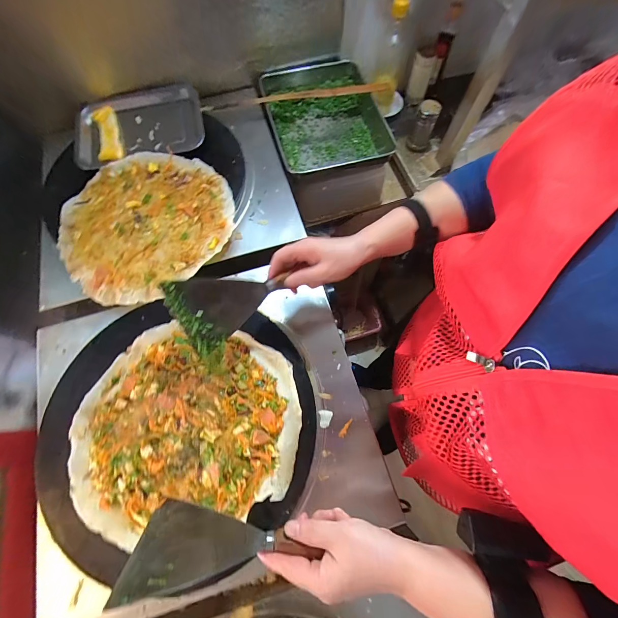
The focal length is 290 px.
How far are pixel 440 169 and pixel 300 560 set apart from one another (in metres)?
0.772

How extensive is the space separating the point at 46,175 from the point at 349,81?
76.0 centimetres

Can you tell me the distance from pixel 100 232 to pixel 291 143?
44.5 centimetres

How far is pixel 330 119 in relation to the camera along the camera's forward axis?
0.704 m

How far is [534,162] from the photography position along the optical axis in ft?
0.770

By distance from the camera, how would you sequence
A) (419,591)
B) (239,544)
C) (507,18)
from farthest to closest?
(507,18)
(239,544)
(419,591)

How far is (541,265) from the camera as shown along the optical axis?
0.206 meters

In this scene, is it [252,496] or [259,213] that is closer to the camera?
[252,496]

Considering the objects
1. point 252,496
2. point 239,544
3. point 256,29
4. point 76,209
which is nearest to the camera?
point 239,544

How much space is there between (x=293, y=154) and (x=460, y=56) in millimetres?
498

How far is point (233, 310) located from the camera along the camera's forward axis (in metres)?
0.396

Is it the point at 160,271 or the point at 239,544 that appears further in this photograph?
the point at 160,271

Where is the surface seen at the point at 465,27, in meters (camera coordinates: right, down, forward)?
(0.342, -0.617, 0.637)

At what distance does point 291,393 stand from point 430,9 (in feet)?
2.676

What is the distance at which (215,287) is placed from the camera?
1.250ft

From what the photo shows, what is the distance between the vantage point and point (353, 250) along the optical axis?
0.379m

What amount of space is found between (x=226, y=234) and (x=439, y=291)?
36.9 centimetres

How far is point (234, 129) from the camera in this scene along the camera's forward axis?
62.3 cm

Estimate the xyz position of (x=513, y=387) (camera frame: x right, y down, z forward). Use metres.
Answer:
(0.156, 0.060, 0.222)

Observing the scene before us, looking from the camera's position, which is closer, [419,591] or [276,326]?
[419,591]

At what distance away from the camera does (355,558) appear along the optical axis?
269 mm

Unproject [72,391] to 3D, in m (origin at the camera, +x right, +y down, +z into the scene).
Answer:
(-0.371, 0.129, 0.457)

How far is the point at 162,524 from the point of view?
0.311 meters
